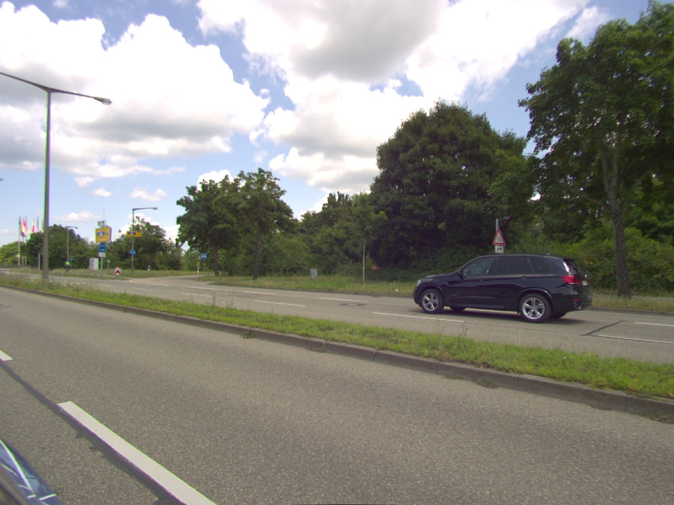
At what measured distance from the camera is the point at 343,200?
63.5m

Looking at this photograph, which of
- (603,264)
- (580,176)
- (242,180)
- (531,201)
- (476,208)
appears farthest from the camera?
(242,180)

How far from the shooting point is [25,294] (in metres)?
19.3

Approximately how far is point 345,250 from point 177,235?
4640 cm

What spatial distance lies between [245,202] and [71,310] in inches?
711

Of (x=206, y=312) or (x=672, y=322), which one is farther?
(x=672, y=322)

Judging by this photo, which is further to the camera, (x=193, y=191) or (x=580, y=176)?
(x=193, y=191)

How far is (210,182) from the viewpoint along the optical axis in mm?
51872

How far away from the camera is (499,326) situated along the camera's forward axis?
9.62 m

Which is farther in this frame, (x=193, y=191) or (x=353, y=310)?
(x=193, y=191)

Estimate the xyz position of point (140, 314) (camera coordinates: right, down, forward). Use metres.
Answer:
(-5.27, 1.62, 11.40)

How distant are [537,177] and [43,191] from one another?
2361cm

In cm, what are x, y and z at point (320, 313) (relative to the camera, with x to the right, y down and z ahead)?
(-47, 169, 1196)

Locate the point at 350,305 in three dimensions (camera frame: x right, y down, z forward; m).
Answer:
(0.50, 1.88, 15.22)

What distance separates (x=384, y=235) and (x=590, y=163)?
12988 millimetres

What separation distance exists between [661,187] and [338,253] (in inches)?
940

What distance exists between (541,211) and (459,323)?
485 inches

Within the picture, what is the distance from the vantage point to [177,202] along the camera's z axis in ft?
164

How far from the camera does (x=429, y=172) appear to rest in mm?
26659

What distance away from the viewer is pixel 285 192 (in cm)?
3350

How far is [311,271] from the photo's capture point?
116 feet

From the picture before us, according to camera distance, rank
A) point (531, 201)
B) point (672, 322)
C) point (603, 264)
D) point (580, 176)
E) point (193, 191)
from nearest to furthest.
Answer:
1. point (603, 264)
2. point (672, 322)
3. point (531, 201)
4. point (580, 176)
5. point (193, 191)

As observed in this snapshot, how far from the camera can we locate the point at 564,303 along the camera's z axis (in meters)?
9.88
